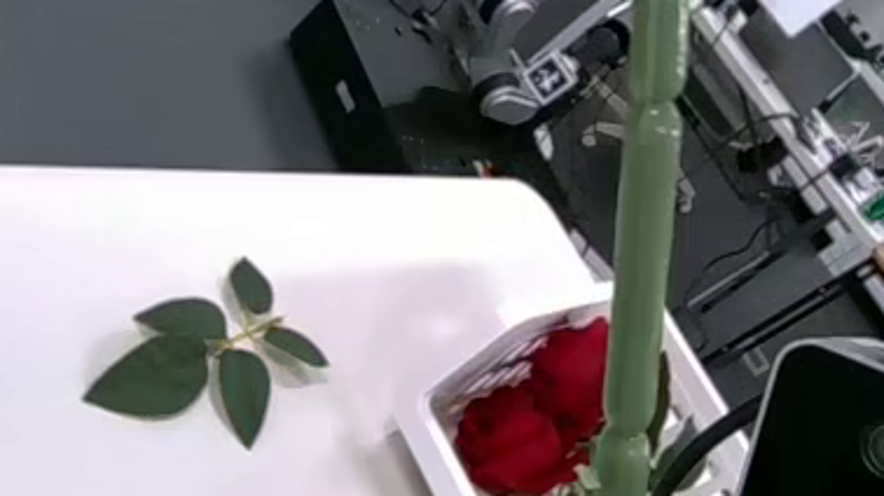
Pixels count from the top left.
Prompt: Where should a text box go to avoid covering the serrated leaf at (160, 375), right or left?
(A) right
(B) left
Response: A

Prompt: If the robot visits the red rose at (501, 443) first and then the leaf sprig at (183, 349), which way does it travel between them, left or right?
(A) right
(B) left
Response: B

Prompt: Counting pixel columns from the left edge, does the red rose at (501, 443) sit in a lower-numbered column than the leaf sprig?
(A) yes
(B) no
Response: B

